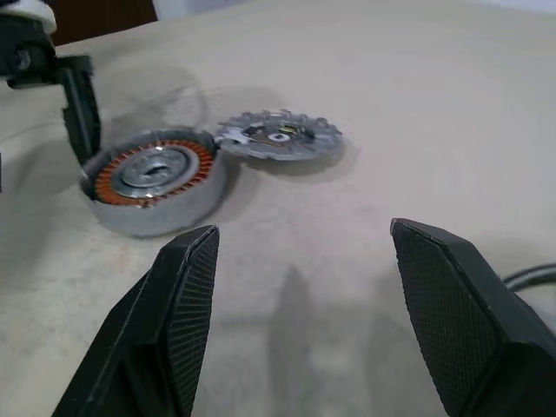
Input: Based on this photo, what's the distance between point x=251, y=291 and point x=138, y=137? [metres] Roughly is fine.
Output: 0.15 m
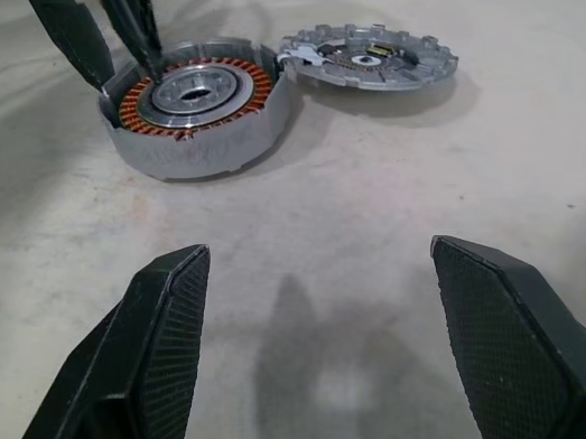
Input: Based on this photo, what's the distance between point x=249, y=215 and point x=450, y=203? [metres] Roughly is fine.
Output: 0.07 m
